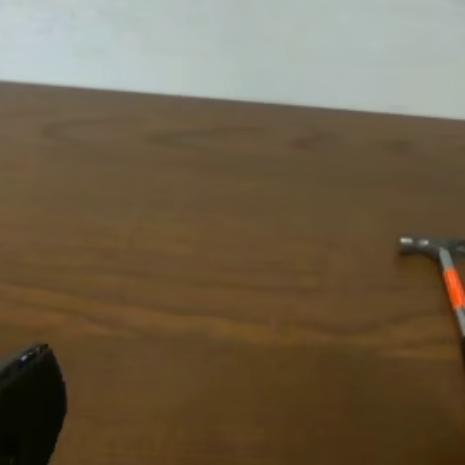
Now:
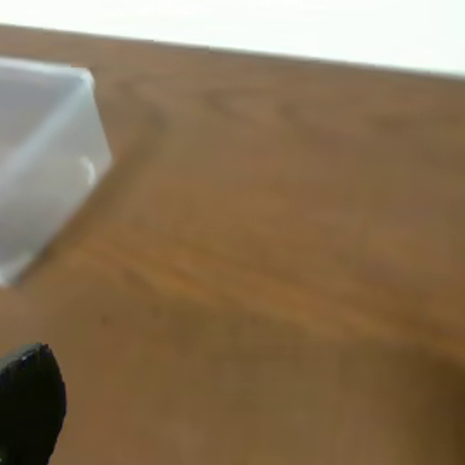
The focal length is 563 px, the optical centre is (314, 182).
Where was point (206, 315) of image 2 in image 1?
out of view
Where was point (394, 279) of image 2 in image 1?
[172, 270]
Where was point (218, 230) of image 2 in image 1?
out of view
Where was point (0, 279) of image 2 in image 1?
out of view
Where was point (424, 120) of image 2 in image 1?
[205, 134]
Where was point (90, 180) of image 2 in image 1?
out of view
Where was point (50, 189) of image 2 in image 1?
out of view
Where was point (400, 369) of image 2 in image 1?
[177, 356]
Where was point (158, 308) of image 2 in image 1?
out of view
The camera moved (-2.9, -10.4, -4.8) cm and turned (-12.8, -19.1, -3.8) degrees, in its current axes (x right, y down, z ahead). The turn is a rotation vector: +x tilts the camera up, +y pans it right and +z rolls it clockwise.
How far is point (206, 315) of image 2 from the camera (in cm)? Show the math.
Match in image 1: out of view, so can't triangulate
Estimated depth ≈ 42.0 cm
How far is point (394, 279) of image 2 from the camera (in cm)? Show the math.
Match in image 1: (172, 270)
Lens distortion: small
Corrected for the turn = (172, 270) rotated by (12.8, 19.1, 3.8) degrees = (363, 139)
Disparity in y = 139 - 279 = -140 px
Pixels from centre = 139 - 182 = -43 px
Depth = (focal length · move down - pixels from centre · move ahead) / disparity = (563 · (-10.4) - (-43) · (-4.8)) / (-140) = (-5855.2 - 206.4) / (-140) = -6061.6 / (-140) = 43.3 cm
